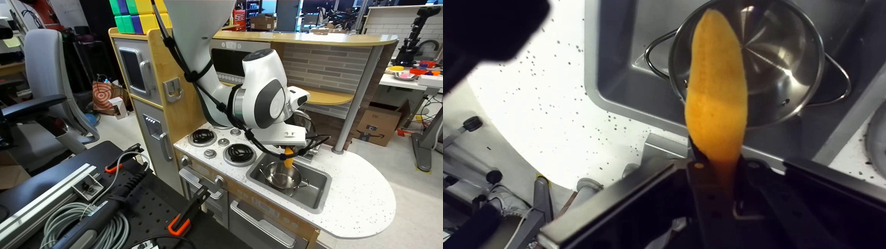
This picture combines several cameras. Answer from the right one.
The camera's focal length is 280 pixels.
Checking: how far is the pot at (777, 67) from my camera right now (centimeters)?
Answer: 24.4 cm
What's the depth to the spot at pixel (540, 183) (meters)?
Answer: 1.580 m
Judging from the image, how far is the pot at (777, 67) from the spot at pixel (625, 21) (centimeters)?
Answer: 15.5 cm
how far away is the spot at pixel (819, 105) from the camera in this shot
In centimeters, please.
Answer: 24.9 cm
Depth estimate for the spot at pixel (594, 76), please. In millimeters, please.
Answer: 286 mm
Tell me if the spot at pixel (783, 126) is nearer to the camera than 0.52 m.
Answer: yep
